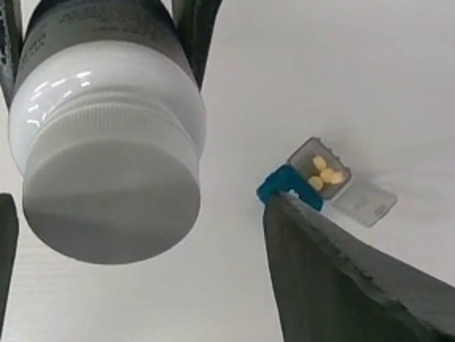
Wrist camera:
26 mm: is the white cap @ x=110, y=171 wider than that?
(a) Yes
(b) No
a

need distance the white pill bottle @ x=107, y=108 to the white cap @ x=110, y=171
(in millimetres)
13 mm

